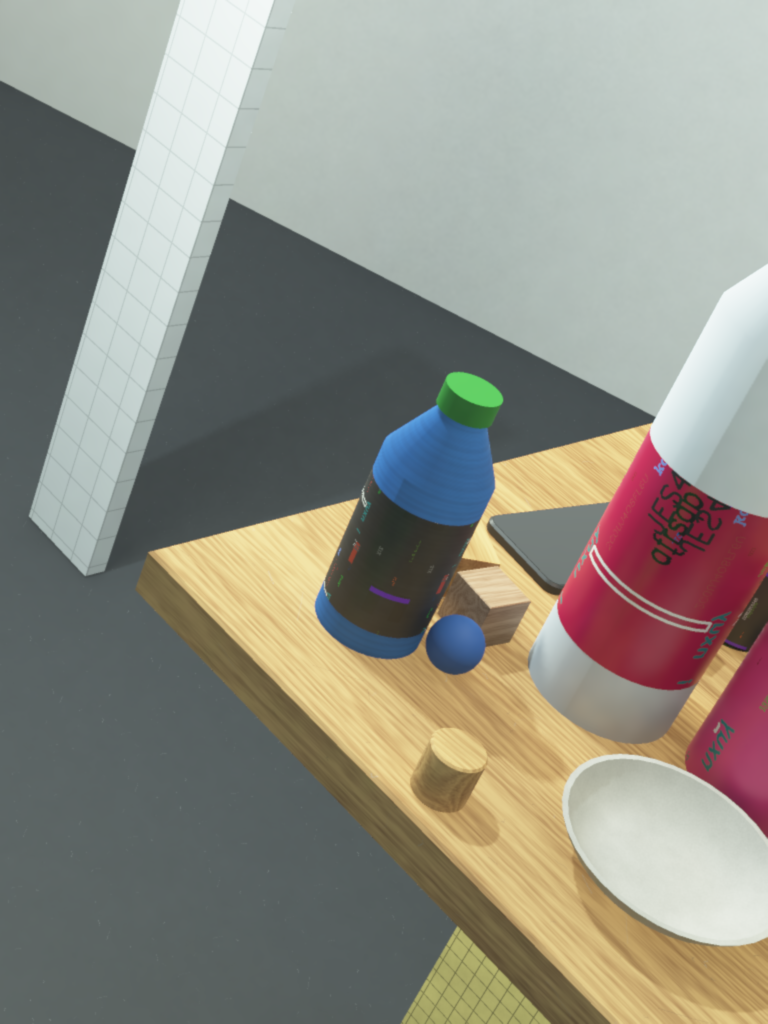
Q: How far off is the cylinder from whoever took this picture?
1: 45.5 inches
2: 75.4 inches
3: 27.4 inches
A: 3
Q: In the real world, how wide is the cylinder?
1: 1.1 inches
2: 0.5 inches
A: 1
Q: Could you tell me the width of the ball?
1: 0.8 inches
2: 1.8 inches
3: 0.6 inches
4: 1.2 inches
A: 4
